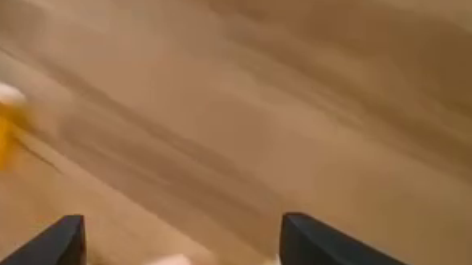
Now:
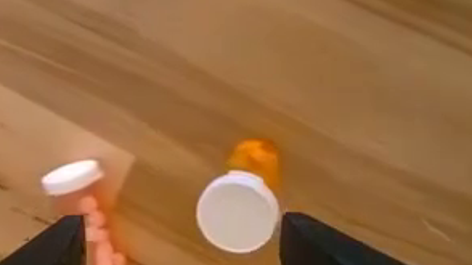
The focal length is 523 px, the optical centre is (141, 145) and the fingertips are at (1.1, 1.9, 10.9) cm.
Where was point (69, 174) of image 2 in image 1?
[164, 264]
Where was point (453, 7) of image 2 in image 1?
[471, 151]
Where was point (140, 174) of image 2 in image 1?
out of view
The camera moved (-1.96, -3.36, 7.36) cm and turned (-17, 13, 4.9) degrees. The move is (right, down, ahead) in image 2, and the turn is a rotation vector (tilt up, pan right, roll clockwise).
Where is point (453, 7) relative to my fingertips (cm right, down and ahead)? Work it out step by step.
Same point in image 1: (471, 151)
Lens distortion: small
Corrected for the turn = (471, 151) rotated by (17, -13, -4.9) degrees = (327, -23)
Parallax in x = 327 - 453 = -126 px
Pixels from centre = 327 - 141 = 186 px
Depth = (focal length * move right - pixels from centre * move ahead) / parallax = (523 * (-1.96) - 186 * 7.36) / (-126) = (-1025.08 - 1368.96) / (-126) = -2394.04 / (-126) = 19.0 cm
Right of the camera ~ 11.5 cm
Down from the camera ~ -5.1 cm
Offset = (right, down, depth) - fingertips = (11.5, -5.1, 19.0) - (1.1, 1.9, 10.9) = (10.4, -7.0, 8.1) cm
Between the fingers? no
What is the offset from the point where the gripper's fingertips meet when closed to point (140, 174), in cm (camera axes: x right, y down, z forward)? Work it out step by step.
Same point in image 1: out of view, so can't triangulate
Estimated depth ~ 25.0 cm
Right of the camera = (x - centre x) * depth / focal length = (140 - 141) * 25.0 / 523 = 0.0 cm
Down from the camera = (y - centre y) * depth / focal length = (174 - 145) * 25.0 / 523 = 1.4 cm
Offset = (right, down, depth) - fingertips = (0.0, 1.4, 25.0) - (1.1, 1.9, 10.9) = (-1.1, -0.5, 14.1) cm
Between the fingers? no
